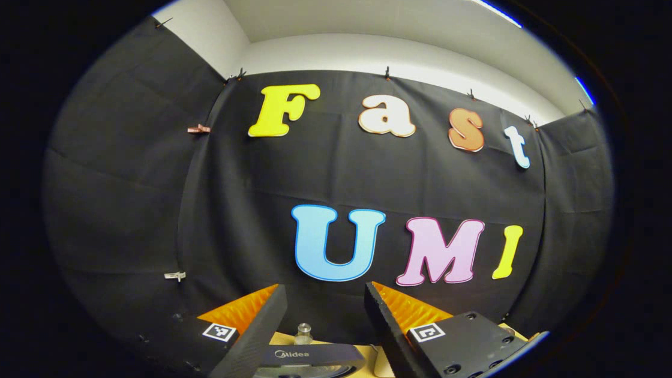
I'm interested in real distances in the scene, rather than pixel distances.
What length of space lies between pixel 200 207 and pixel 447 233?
101.8 centimetres

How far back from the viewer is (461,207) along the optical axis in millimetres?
639

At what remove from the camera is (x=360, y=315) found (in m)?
0.579

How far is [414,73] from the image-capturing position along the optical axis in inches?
32.72

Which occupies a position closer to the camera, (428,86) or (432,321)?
(432,321)

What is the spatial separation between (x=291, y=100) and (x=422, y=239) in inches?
33.92

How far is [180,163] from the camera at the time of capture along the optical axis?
622 mm

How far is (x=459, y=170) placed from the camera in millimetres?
672

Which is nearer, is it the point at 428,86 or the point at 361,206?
the point at 361,206

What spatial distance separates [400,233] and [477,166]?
48.2 cm

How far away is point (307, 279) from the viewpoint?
0.622 m

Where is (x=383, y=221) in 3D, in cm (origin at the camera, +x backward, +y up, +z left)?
(-65.6, -12.6, -16.7)

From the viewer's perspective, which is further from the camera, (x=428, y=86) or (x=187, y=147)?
(x=428, y=86)

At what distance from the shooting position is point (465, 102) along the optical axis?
0.747 metres

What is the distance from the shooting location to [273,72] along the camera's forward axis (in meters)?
0.862

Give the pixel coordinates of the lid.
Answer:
(303, 361)

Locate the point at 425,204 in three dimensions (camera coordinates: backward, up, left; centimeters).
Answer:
(-65.6, -6.1, -32.6)

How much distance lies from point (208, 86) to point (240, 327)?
1116mm
